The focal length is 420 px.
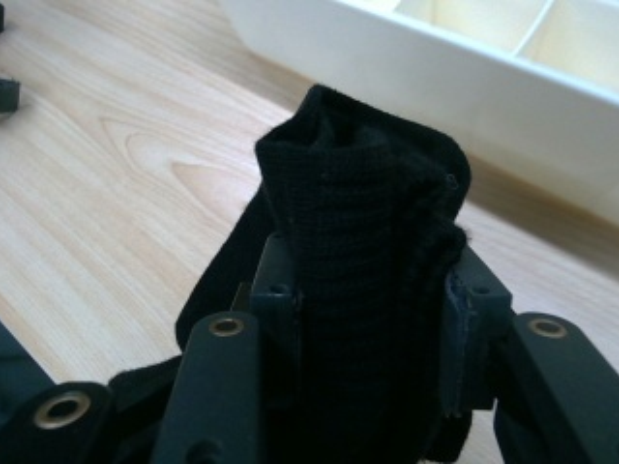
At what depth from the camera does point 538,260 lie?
0.594ft

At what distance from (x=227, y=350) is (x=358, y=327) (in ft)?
0.084

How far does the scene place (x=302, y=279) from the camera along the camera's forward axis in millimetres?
80

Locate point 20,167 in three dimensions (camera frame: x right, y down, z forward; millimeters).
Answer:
(-190, -43, 281)

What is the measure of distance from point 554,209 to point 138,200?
0.720 ft

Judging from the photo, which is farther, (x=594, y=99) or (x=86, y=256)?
(x=86, y=256)

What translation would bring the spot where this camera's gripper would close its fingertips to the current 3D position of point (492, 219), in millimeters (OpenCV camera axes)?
(72, -14, 80)

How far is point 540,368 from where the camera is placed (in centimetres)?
6.0

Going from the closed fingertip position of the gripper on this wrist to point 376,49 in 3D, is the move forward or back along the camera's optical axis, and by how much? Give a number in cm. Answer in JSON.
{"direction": "forward", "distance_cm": 5.5}

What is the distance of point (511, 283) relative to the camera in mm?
181

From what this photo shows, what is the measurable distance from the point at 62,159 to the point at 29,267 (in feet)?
0.237

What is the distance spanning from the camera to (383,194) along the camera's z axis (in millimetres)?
77

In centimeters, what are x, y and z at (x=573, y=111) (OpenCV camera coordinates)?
(8.4, -3.8, 12.9)

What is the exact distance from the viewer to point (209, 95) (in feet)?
0.859

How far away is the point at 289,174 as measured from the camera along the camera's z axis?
0.080 m

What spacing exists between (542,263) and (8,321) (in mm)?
280

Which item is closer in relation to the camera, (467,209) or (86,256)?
(467,209)

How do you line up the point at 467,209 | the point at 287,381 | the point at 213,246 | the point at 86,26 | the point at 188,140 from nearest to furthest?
the point at 287,381 → the point at 467,209 → the point at 213,246 → the point at 188,140 → the point at 86,26

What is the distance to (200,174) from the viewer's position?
9.54 inches

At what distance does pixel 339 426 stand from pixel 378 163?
51mm

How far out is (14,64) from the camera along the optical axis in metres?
0.322

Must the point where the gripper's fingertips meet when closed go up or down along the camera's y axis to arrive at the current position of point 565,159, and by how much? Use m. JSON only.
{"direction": "up", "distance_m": 0.036}

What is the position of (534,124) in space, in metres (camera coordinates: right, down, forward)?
(0.080, -0.038, 0.146)

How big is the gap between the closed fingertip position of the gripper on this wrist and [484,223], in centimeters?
10.7

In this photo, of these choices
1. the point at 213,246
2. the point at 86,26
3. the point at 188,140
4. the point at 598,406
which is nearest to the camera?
the point at 598,406

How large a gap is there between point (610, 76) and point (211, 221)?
0.209 metres

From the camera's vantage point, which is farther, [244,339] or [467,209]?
[467,209]
